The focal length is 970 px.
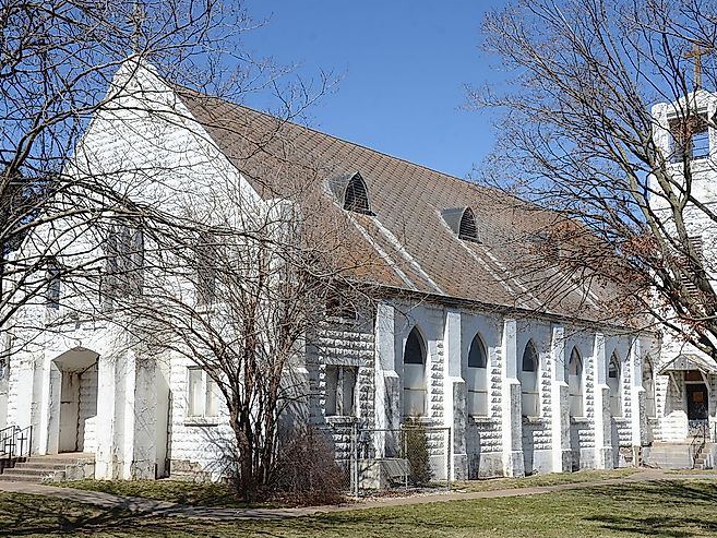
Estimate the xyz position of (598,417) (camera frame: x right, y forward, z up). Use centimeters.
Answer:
(836, 3355, -516)

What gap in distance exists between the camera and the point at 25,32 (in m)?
13.2

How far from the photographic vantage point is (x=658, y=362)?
3750 cm

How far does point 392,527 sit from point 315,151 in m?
15.8

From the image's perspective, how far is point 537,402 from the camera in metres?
31.1

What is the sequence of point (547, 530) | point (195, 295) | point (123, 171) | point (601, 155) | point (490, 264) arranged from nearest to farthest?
1. point (123, 171)
2. point (547, 530)
3. point (601, 155)
4. point (195, 295)
5. point (490, 264)

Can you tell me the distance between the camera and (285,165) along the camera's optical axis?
22.1 meters

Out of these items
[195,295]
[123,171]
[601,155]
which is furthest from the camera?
[195,295]

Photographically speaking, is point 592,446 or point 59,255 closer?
point 59,255

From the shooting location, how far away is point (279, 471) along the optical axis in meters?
21.2

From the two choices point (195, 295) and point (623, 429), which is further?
point (623, 429)

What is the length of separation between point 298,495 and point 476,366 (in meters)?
9.70

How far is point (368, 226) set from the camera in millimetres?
27696

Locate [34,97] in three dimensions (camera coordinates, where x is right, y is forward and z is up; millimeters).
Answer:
(-4592, 13765, 2428)

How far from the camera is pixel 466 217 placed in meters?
32.3

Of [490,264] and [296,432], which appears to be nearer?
[296,432]

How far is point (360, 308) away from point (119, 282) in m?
5.97

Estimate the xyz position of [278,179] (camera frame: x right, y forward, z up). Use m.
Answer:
(-1.82, 22.13, 2.05)

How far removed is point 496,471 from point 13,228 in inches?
728

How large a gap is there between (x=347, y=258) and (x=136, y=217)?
10282 mm

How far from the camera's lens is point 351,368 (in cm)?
2413

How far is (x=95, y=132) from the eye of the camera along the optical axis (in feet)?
79.4

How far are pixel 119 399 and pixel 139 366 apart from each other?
3.36ft
